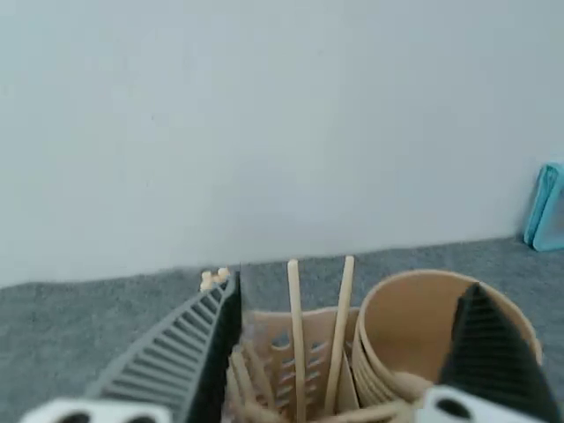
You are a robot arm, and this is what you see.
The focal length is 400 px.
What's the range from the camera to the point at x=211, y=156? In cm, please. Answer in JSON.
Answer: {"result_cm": 37.4}
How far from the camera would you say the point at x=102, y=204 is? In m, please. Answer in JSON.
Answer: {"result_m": 0.377}
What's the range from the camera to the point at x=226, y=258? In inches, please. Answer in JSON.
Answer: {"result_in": 17.8}
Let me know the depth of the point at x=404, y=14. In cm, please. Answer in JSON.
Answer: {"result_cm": 32.1}
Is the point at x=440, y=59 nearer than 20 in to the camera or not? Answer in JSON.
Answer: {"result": true}
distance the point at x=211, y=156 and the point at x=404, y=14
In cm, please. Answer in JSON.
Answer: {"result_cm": 20.1}
